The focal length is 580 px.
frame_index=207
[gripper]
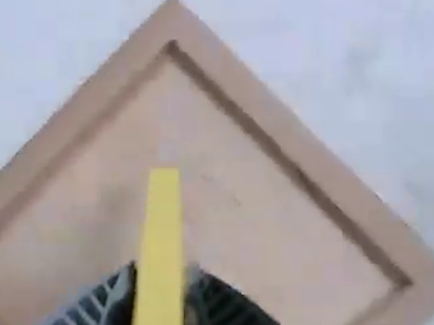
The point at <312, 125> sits 17.6 cm from the camera.
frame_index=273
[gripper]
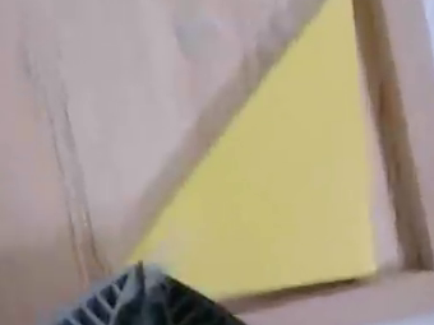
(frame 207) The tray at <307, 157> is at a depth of 16.9 cm.
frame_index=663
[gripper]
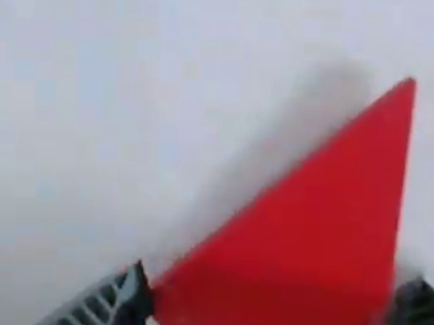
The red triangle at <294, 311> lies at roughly 11.8 cm from the camera.
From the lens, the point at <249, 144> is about 11.9 cm away.
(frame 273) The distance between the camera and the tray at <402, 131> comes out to 13.8 cm.
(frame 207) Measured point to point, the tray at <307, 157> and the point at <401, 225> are 3.2 cm apart.
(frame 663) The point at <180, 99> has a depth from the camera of 11.6 cm.
